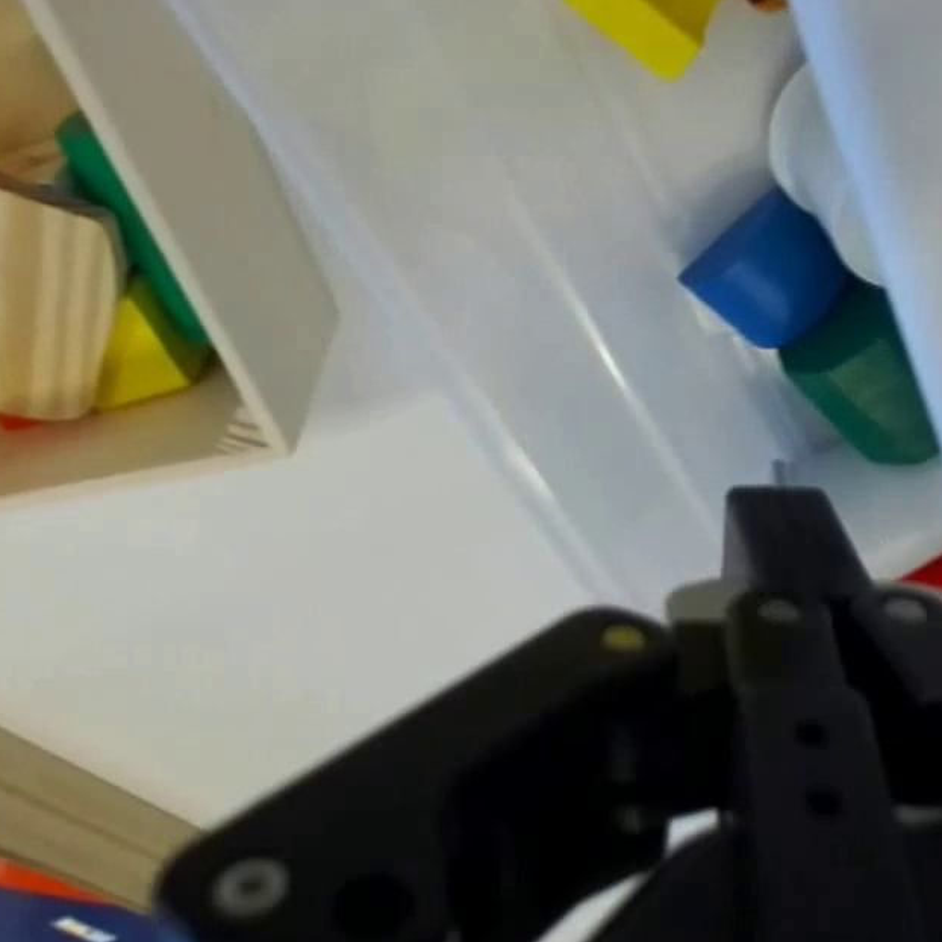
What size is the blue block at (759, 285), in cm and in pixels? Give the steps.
Real size ≈ 3.3 cm
Edges: (725, 320), (819, 226)
Size in pixels = sqrt((819 - 725)^2 + (320 - 226)^2) = 133 px
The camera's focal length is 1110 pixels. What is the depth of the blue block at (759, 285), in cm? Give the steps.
Depth = focal length * real size / size in pixels = 1110 * 3.3 / 133 = 27.5 cm
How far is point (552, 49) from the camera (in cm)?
26.5
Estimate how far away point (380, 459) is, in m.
0.347
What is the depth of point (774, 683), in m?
0.107
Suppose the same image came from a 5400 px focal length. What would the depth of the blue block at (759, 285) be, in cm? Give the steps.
Depth = focal length * real size / size in pixels = 5400 * 3.3 / 133 = 134.0 cm
